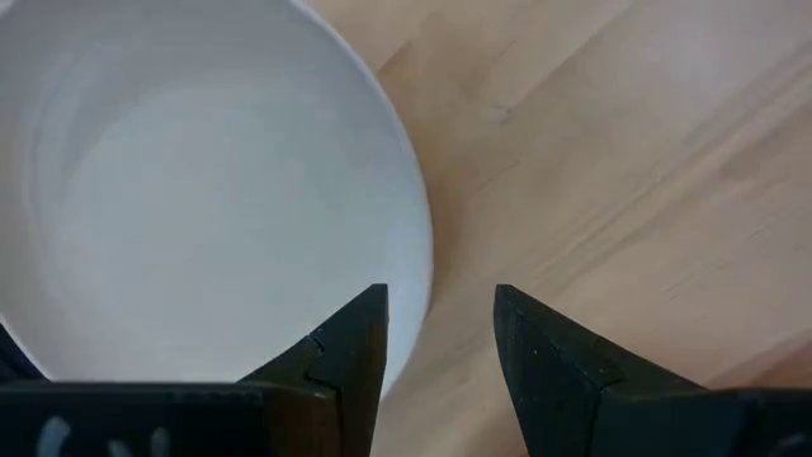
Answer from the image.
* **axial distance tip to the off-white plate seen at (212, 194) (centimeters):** 8
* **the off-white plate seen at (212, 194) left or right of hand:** left
